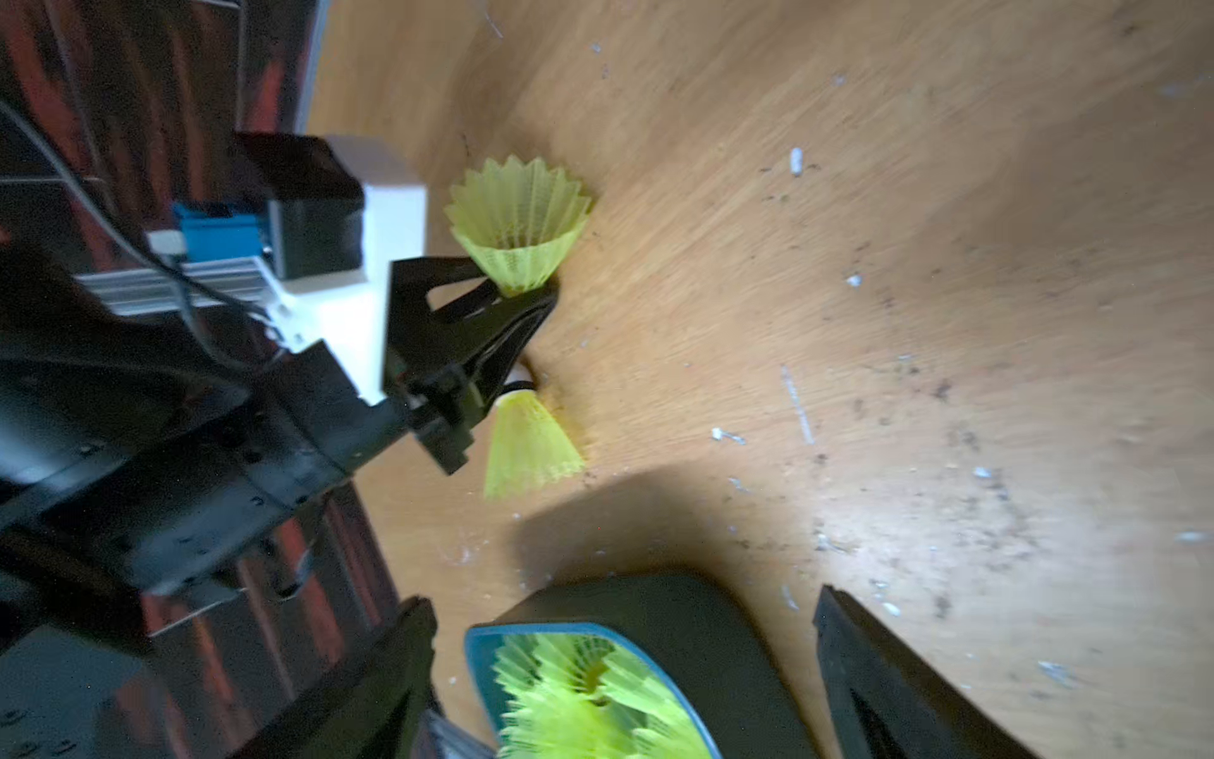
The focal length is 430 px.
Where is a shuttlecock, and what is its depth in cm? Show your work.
Location: (516, 214)
Edge pixels: (471, 257), (565, 174)
Apparent span = sqrt((565 - 471)^2 + (257 - 174)^2) = 125 px
Real span: about 6.3 cm
Depth = focal length * real span / apparent span = 430 * 6.3 / 125 = 21.7 cm
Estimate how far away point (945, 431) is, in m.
0.14
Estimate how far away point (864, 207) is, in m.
0.14
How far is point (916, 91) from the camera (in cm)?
12.5
